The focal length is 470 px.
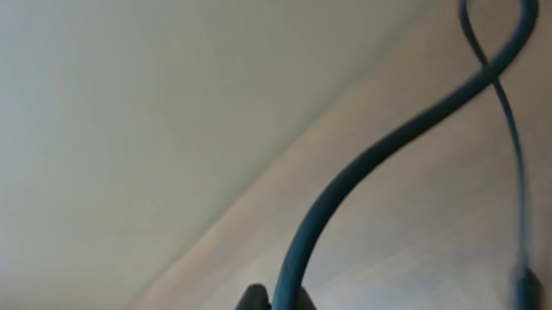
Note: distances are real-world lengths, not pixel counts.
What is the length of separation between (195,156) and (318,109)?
0.198 metres

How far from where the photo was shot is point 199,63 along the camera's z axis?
22.18 inches

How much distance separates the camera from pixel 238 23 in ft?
1.721

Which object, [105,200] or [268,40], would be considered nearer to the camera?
[268,40]

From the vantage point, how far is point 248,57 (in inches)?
21.86

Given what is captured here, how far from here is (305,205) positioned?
0.541 m

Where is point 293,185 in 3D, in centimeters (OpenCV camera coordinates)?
(2.3, 3.7, 58.6)

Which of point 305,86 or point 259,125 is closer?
point 305,86

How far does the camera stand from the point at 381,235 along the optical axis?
410 mm

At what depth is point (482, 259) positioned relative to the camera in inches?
12.27

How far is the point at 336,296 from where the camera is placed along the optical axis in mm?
428

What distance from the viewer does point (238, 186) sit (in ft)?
2.370

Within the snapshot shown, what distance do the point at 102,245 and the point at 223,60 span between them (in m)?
0.468

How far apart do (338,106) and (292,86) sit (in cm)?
6.4

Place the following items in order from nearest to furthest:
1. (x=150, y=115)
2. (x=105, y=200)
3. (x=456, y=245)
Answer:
(x=456, y=245) < (x=150, y=115) < (x=105, y=200)

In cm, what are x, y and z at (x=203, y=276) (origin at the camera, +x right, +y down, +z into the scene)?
(-11.1, 18.8, 72.6)

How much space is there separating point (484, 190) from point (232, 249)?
0.412m

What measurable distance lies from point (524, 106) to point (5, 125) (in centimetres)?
63.2

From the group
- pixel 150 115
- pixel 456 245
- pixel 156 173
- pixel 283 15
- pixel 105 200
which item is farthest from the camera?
pixel 105 200

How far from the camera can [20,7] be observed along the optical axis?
510 mm

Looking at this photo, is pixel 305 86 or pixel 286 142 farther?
pixel 286 142

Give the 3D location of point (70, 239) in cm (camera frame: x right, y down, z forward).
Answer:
(-36.6, 15.0, 83.3)

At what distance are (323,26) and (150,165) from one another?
1.102ft
